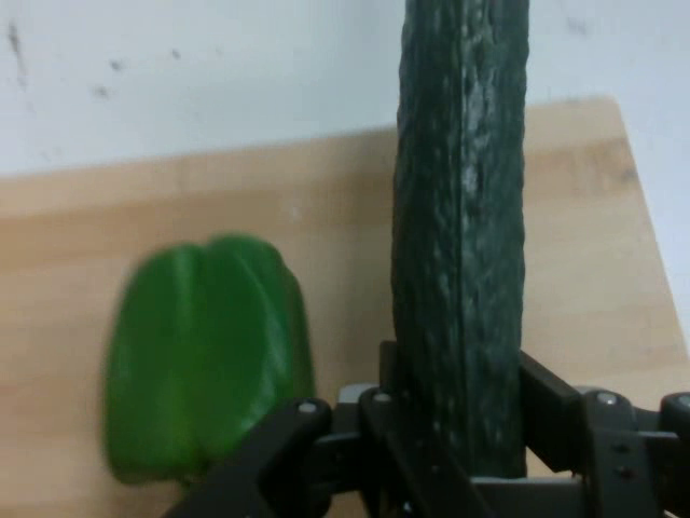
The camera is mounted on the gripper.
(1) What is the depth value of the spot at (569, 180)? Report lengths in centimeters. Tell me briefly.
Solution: Looks like 28.9 cm.
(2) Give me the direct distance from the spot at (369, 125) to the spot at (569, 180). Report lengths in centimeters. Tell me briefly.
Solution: Around 9.4 cm, point to point.
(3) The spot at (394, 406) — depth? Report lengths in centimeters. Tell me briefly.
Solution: Estimated at 13.1 cm.
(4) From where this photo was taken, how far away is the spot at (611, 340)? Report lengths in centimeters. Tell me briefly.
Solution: That's 26.9 cm.
